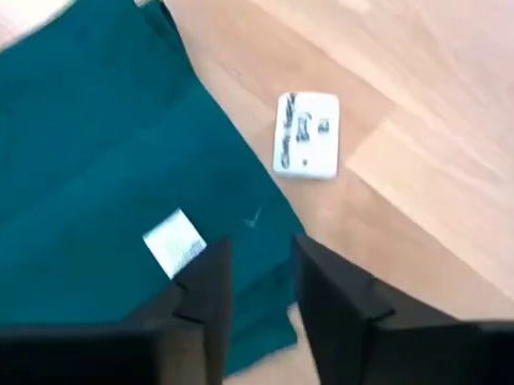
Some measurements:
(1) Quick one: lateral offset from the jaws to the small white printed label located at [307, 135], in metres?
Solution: 0.031 m right.
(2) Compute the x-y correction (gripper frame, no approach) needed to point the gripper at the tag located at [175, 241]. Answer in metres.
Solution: 0.043 m left and 0.038 m down.
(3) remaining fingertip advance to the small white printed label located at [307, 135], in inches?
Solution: 3.9 in.
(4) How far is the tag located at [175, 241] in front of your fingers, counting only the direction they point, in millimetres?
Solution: 75 mm.
